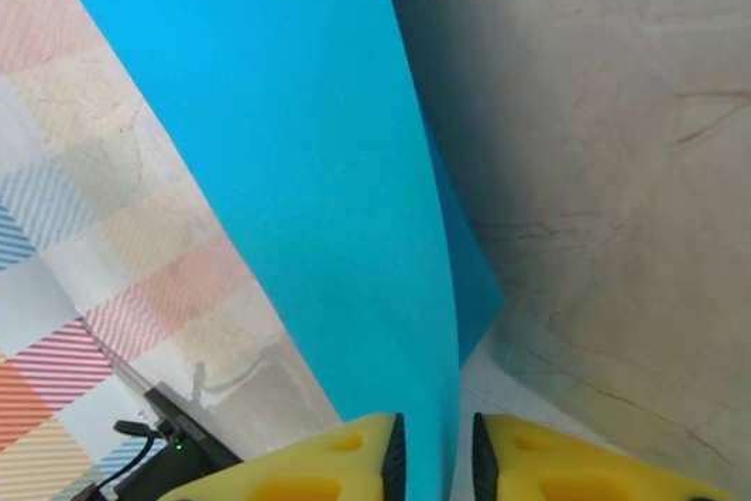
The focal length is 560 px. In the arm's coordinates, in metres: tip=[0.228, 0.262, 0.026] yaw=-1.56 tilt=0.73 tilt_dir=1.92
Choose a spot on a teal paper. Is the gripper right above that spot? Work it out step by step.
Teal paper: pixel (240, 4)
Going straight down, the gripper lands at: (501, 371)
Gap right in the image ≈ -0.053 m
Gap up in the image ≈ 0.058 m
Image right, in the arm's axes = (cos(yaw), sin(yaw)) = (cos(-1.56), sin(-1.56)) = (0.011, -1.000)
Image up, in the arm's axes = (-sin(yaw), cos(yaw)) = (1.000, 0.011)
Move = gap right × image right + gap up × image up = -0.053 × (0.011, -1.000) + 0.058 × (1.000, 0.011) = (0.057, 0.054) m
New position = tip + move = (0.228, 0.262) + (0.057, 0.054) = (0.285, 0.316) m
Length of the move = √(0.057² + 0.054²) = 0.079 m
Lined up (within 0.02 m)? 0.079 ≥ 0.02, so no
